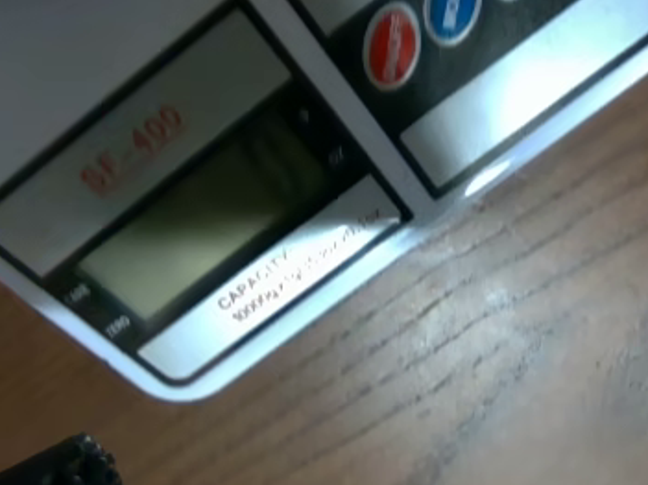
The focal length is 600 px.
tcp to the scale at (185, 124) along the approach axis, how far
42 millimetres.
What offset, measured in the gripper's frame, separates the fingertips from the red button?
Left by 0 millimetres, then up by 62 millimetres, then forward by 51 millimetres.
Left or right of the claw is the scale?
Left.
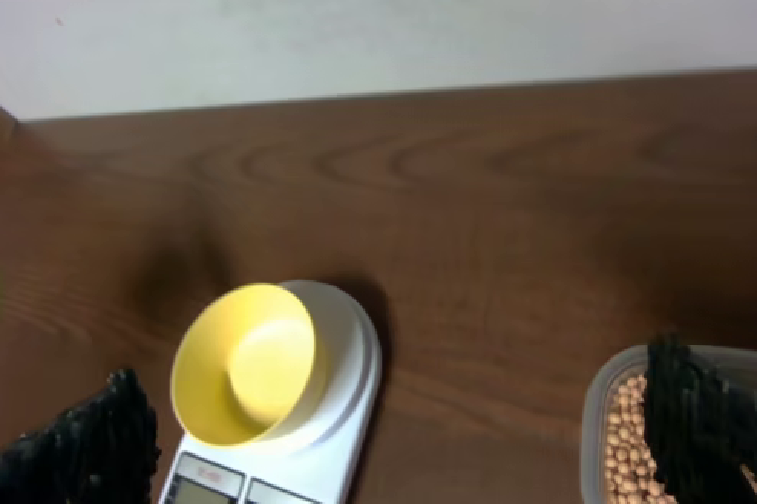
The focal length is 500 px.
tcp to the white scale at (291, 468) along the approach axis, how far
185 millimetres.
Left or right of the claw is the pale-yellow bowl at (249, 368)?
Left.
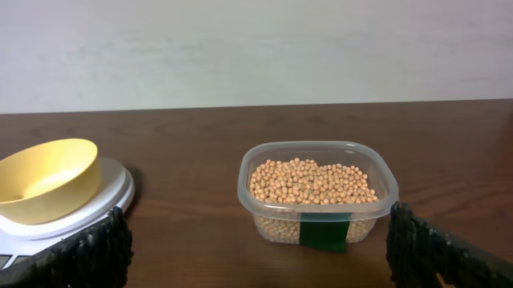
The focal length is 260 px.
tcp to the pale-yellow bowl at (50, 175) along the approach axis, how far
213 millimetres.
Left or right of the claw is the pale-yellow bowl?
Left.
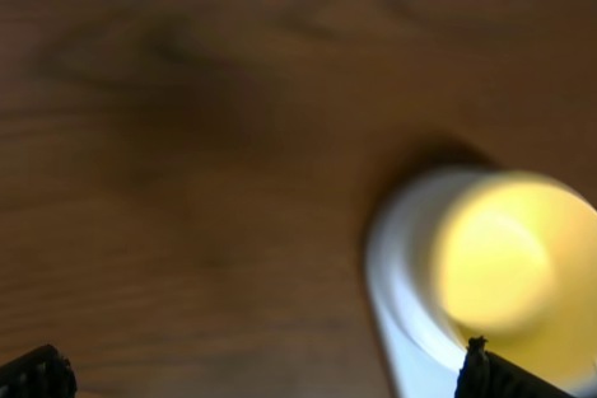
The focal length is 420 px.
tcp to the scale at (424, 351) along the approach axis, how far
147 millimetres.
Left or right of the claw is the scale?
Right.
